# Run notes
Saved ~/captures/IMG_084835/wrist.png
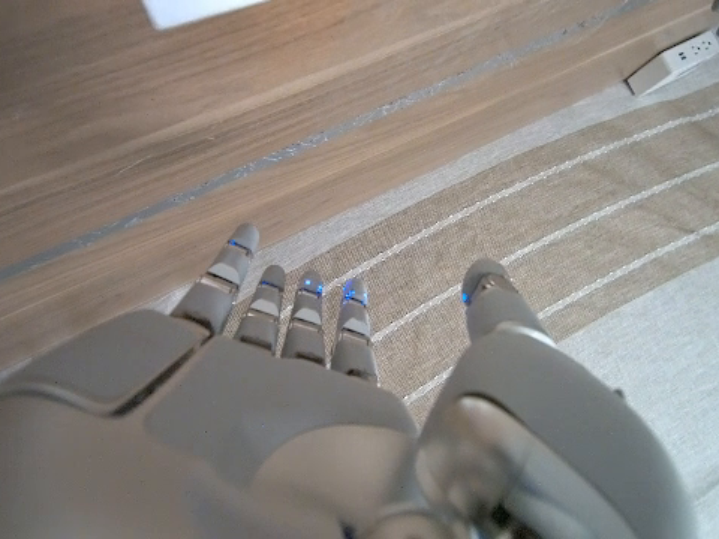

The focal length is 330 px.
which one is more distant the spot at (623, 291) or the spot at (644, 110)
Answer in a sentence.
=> Depth comparison of the spot at (623, 291) and the spot at (644, 110): the farther is the spot at (644, 110).
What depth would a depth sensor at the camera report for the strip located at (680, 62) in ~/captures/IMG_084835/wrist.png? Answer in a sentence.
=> The distance between the lens and the strip located at (680, 62) in ~/captures/IMG_084835/wrist.png is 70.2 cm.
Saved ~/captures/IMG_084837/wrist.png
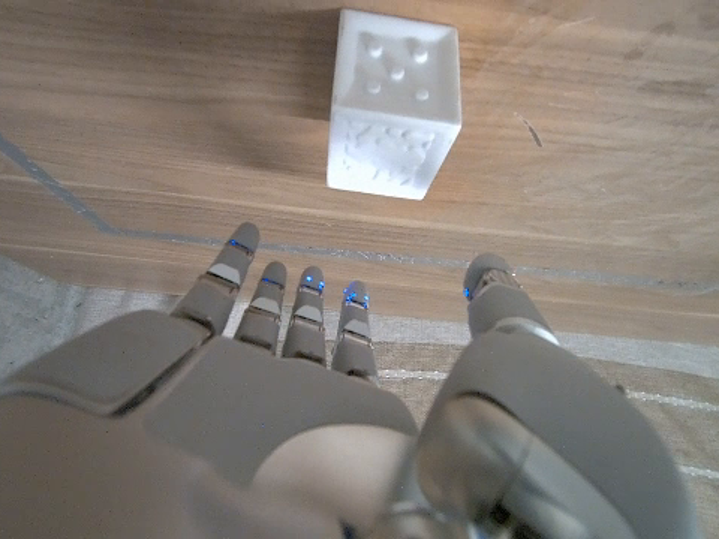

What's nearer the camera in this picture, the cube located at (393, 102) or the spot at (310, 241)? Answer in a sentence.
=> Between the cube located at (393, 102) and the spot at (310, 241), the lens is nearest to the cube located at (393, 102).
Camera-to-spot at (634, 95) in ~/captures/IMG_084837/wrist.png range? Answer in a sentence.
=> The spot at (634, 95) in ~/captures/IMG_084837/wrist.png is at a depth of 19.1 cm.
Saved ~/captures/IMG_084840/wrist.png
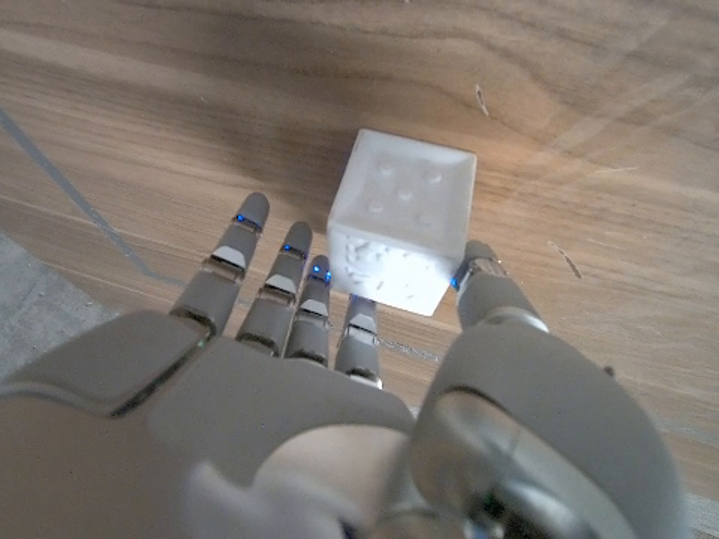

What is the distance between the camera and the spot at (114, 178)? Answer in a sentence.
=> The spot at (114, 178) appears at a camera distance of 23.3 cm.
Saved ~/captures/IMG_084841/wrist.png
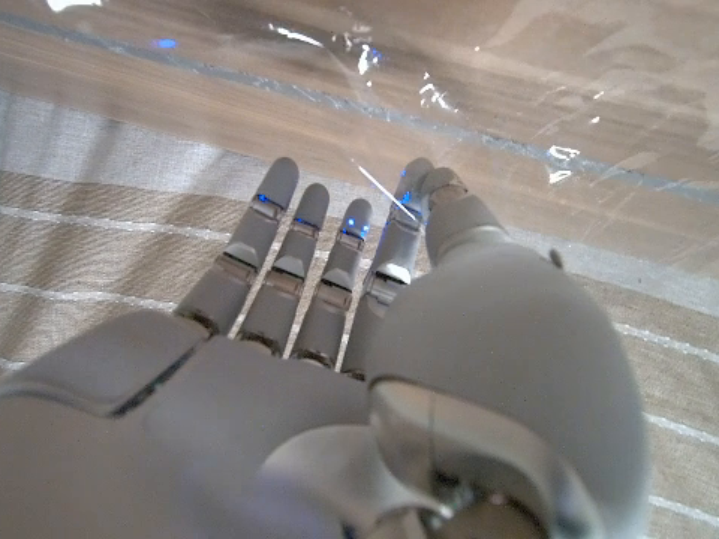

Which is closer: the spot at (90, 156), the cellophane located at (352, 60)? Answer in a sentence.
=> In the comparison between the spot at (90, 156) and the cellophane located at (352, 60), the closer to the camera is the cellophane located at (352, 60).
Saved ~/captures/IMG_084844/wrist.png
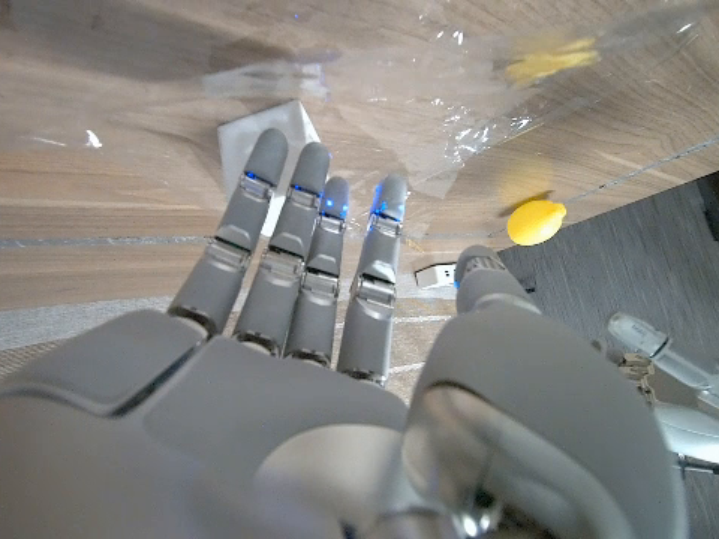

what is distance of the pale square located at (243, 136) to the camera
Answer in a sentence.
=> The camera is separated from the pale square located at (243, 136) by 20.3 cm.
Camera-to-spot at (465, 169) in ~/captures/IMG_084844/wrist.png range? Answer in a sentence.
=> Along the camera's viewing axis, the spot at (465, 169) in ~/captures/IMG_084844/wrist.png is 34.1 cm out.
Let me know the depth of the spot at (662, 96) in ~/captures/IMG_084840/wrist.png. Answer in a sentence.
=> Looking through the camera, the spot at (662, 96) in ~/captures/IMG_084840/wrist.png is about 12.2 cm away.
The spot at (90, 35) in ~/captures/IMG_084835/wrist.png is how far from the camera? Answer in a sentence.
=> The spot at (90, 35) in ~/captures/IMG_084835/wrist.png lies at roughly 13.7 cm from the camera.
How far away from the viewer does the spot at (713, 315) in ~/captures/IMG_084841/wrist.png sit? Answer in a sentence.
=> Along the camera's viewing axis, the spot at (713, 315) in ~/captures/IMG_084841/wrist.png is 48.9 cm out.
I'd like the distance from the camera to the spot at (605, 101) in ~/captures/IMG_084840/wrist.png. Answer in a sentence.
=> From the lens, the spot at (605, 101) in ~/captures/IMG_084840/wrist.png is about 12.7 cm away.
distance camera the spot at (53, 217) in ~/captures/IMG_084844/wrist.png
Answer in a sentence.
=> The spot at (53, 217) in ~/captures/IMG_084844/wrist.png is at a depth of 23.8 cm.
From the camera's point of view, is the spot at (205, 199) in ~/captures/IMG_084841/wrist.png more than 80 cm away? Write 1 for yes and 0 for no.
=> 0
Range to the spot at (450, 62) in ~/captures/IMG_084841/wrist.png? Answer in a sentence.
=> From the lens, the spot at (450, 62) in ~/captures/IMG_084841/wrist.png is about 15.7 cm away.
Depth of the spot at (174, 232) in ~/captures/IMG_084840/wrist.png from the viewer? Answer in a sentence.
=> Looking through the camera, the spot at (174, 232) in ~/captures/IMG_084840/wrist.png is about 27.6 cm away.
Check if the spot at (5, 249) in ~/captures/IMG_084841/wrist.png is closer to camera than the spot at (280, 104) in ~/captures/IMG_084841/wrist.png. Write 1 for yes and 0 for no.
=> 0
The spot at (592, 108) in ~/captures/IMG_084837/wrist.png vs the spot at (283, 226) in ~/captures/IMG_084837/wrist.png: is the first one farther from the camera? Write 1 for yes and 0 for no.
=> 0
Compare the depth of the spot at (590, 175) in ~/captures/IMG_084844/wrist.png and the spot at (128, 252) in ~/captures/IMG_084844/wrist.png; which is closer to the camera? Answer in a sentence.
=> Of the spot at (590, 175) in ~/captures/IMG_084844/wrist.png and the spot at (128, 252) in ~/captures/IMG_084844/wrist.png, the shallower in depth is the spot at (128, 252) in ~/captures/IMG_084844/wrist.png.
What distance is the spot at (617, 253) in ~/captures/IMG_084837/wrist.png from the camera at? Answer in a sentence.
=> The spot at (617, 253) in ~/captures/IMG_084837/wrist.png is at a depth of 36.1 cm.
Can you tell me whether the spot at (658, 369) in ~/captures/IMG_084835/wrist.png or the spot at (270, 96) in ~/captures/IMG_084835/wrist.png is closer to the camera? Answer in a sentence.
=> Of the spot at (658, 369) in ~/captures/IMG_084835/wrist.png and the spot at (270, 96) in ~/captures/IMG_084835/wrist.png, the lower depth value goes to the spot at (270, 96) in ~/captures/IMG_084835/wrist.png.
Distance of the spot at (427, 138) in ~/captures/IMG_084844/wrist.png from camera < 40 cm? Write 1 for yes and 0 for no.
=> 1
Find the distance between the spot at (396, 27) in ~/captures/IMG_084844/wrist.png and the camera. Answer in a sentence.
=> The distance between the lens and the spot at (396, 27) in ~/captures/IMG_084844/wrist.png is 16.2 cm.
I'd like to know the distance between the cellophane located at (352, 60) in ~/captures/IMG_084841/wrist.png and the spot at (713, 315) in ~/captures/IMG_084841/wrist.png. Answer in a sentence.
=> The actual distance between the cellophane located at (352, 60) in ~/captures/IMG_084841/wrist.png and the spot at (713, 315) in ~/captures/IMG_084841/wrist.png is close to 59.2 cm.
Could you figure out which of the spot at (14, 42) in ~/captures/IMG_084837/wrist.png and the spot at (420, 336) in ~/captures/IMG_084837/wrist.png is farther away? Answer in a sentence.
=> Between the spot at (14, 42) in ~/captures/IMG_084837/wrist.png and the spot at (420, 336) in ~/captures/IMG_084837/wrist.png, the one lying at greater depth is the spot at (420, 336) in ~/captures/IMG_084837/wrist.png.
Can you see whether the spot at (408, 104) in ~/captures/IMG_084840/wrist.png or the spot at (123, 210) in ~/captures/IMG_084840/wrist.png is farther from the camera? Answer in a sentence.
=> Of the spot at (408, 104) in ~/captures/IMG_084840/wrist.png and the spot at (123, 210) in ~/captures/IMG_084840/wrist.png, the one with the larger depth is the spot at (123, 210) in ~/captures/IMG_084840/wrist.png.
